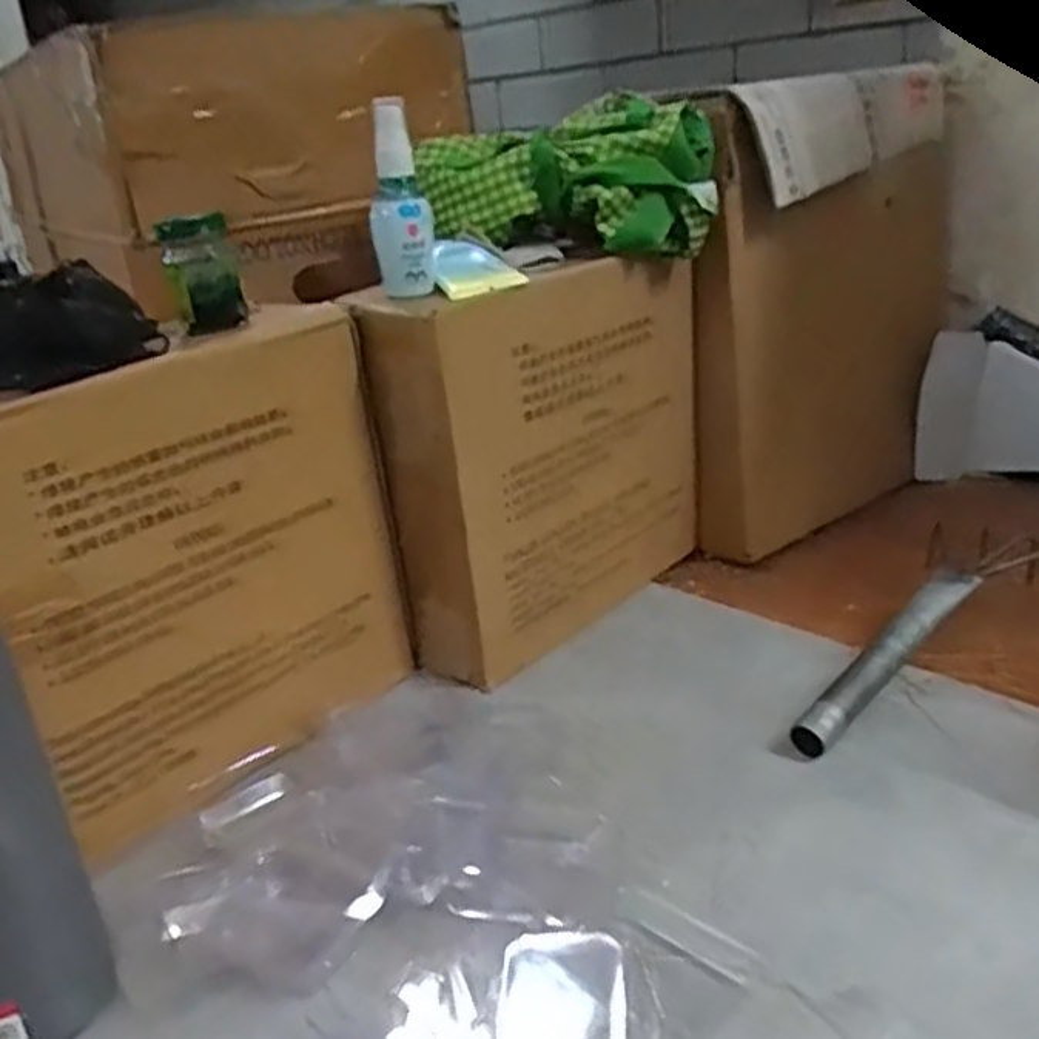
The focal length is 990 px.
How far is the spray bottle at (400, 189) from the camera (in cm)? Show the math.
Edges: (386, 96), (411, 299)
Real size ≈ 12.9 cm
Size in pixels = √((411 − 386)² + (299 − 96)²) = 205 px
Distance from the camera = focal length × real size / size in pixels = 990 × 12.9 / 205 = 62.3 cm
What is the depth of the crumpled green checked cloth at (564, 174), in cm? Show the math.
Edges: (416, 174), (713, 174)
Real size ≈ 22.0 cm
Size in pixels = 713 − 416 = 297 px
Distance from the camera = focal length × real size / size in pixels = 990 × 22.0 / 297 = 73.3 cm
